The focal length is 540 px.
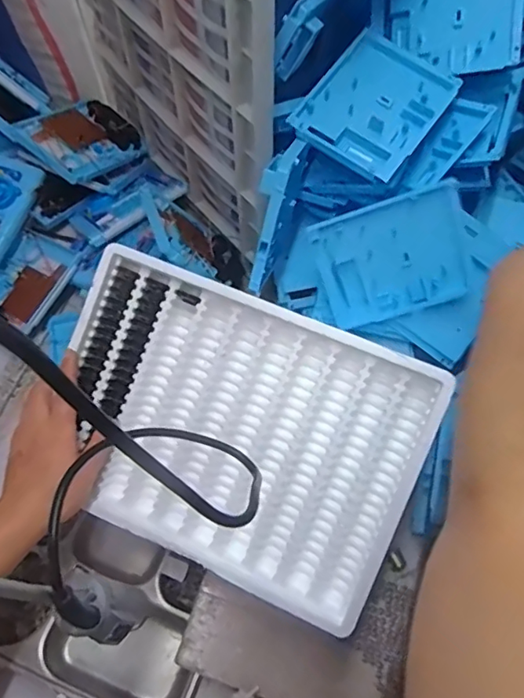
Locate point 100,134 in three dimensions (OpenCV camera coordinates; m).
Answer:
(-0.255, -0.338, 0.844)

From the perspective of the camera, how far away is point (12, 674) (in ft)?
1.936

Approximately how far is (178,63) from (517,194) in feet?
1.595

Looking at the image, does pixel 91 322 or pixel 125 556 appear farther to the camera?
pixel 125 556

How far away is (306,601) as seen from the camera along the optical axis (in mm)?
492

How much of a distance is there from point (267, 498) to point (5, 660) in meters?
0.345

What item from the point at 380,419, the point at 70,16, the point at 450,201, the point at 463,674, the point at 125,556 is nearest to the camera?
the point at 463,674

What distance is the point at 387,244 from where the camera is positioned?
23.22 inches

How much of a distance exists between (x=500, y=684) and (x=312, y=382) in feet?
1.072

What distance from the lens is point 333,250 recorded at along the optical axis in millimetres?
595

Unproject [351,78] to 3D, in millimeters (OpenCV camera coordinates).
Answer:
(101, -304, 600)

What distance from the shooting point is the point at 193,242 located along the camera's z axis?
731mm

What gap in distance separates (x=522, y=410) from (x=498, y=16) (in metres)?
0.504

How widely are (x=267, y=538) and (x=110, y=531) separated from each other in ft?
0.784

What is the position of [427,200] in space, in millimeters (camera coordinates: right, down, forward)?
(175, -157, 564)

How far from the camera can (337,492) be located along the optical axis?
0.498 m

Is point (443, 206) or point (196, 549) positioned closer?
point (196, 549)

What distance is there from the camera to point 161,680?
23.33 inches

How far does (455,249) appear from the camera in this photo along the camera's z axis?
583mm

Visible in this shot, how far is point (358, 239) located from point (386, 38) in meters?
0.236

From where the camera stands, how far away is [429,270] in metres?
0.598

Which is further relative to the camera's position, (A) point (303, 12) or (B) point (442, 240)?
(B) point (442, 240)

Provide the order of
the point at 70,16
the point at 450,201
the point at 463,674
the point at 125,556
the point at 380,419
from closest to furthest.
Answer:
the point at 463,674 < the point at 380,419 < the point at 450,201 < the point at 125,556 < the point at 70,16
